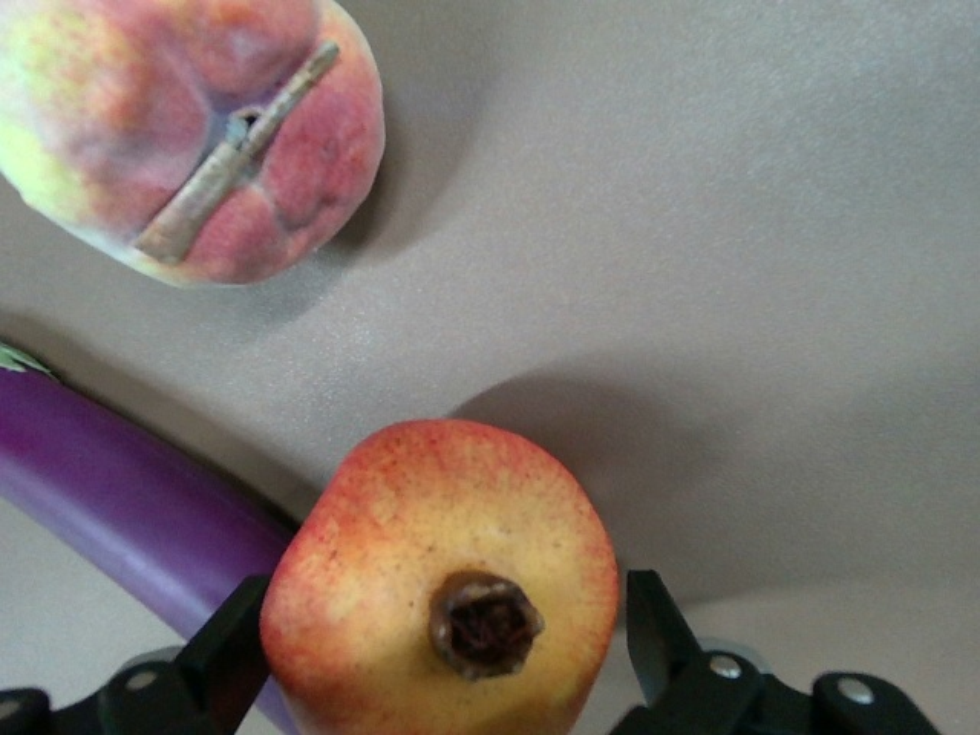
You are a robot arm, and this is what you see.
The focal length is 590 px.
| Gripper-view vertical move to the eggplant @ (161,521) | up |
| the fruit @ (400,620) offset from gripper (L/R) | left by 0.005 m |
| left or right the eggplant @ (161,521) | left |
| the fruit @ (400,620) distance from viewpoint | 0.098 m |
